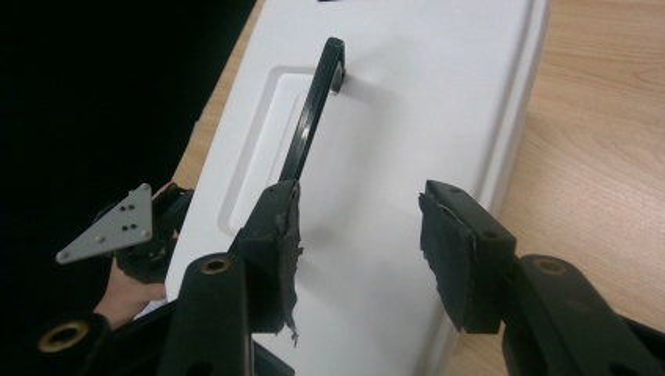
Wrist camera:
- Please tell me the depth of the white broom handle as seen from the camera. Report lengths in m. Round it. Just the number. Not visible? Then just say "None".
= None
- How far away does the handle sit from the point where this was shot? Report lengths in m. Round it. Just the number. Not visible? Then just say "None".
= 0.15
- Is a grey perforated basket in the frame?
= No.
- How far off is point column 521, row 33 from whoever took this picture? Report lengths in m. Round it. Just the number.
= 0.15
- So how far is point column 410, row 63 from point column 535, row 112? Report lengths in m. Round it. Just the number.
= 0.15
